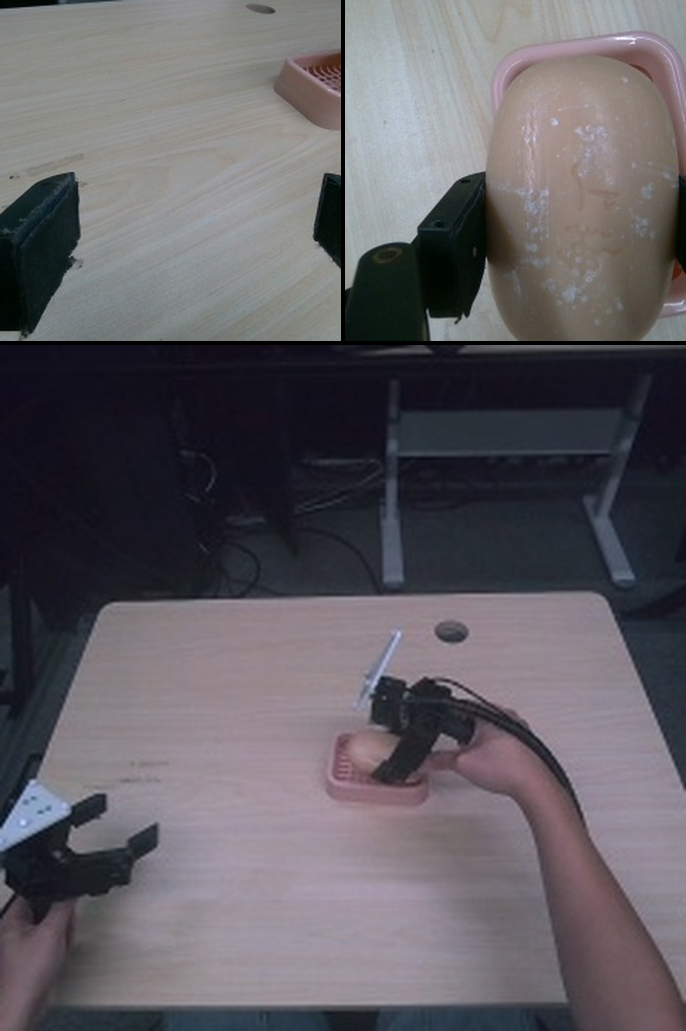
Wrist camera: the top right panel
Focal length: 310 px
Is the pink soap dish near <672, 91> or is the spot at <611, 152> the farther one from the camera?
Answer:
The pink soap dish near <672, 91>
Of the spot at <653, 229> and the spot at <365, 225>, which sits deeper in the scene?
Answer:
The spot at <365, 225>
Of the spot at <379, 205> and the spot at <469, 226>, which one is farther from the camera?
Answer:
The spot at <379, 205>
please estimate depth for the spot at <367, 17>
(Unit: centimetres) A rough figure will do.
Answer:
18 cm
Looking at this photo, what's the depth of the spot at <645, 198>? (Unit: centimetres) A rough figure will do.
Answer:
7 cm
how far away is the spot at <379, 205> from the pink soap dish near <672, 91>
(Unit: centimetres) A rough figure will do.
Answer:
15 cm
